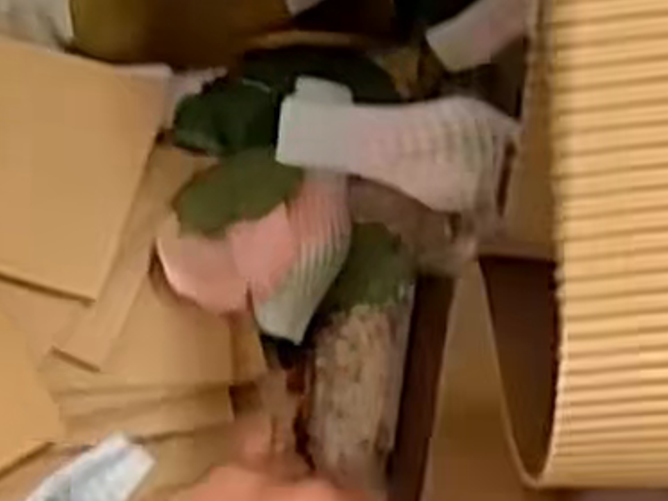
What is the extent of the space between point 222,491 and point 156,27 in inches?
7.33

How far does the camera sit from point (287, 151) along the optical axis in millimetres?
436

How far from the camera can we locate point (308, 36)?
18.24 inches

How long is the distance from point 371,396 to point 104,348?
0.10 metres

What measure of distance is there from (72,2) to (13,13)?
0.02 metres

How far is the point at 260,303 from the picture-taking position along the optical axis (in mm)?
437

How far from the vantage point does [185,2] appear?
1.506 feet

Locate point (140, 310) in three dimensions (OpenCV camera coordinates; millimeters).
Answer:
(-64, 20, 430)

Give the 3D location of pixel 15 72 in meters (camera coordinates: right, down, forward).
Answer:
(-0.107, -0.060, 0.436)

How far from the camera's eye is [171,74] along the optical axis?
46.5cm

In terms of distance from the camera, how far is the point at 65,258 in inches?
16.56

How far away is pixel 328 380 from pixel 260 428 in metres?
0.03

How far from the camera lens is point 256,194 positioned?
1.449 feet

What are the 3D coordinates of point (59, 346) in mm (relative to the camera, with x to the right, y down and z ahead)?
(-88, 31, 417)

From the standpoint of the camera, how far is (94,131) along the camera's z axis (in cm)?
43.2

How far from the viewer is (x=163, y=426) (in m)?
0.43

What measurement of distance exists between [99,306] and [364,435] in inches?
4.11
